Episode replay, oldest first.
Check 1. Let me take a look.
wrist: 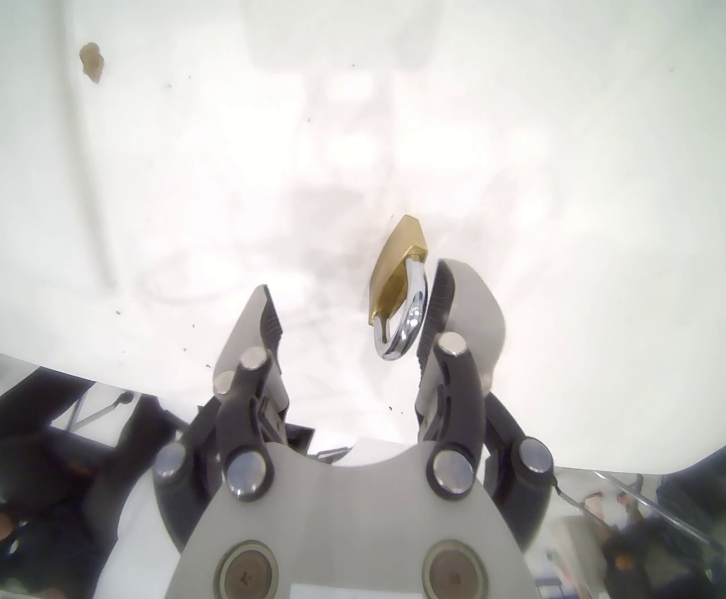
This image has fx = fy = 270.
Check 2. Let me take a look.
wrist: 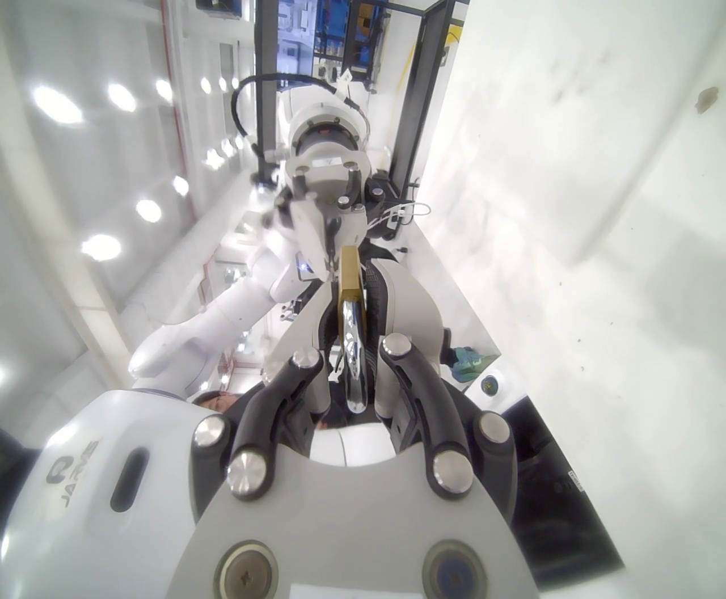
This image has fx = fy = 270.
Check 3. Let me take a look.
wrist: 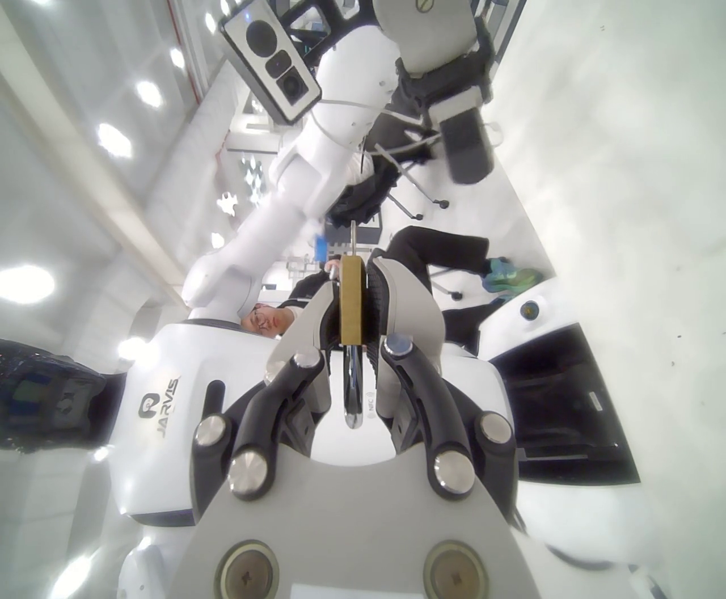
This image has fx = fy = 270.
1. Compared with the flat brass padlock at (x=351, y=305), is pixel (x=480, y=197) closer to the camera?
No
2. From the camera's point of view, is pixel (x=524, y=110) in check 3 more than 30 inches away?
No
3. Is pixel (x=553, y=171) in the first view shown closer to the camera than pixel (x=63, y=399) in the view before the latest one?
Yes
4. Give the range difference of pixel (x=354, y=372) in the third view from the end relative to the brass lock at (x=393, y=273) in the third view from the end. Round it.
3 inches
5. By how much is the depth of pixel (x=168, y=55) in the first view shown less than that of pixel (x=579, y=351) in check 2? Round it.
4 inches
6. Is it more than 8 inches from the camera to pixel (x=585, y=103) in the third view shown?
Yes
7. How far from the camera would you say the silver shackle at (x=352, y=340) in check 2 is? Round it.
4 inches
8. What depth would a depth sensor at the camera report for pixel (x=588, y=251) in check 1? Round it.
5 inches
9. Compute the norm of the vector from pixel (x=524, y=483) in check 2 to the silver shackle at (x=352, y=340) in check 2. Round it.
30 inches
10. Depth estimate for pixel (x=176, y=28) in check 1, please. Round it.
4 inches
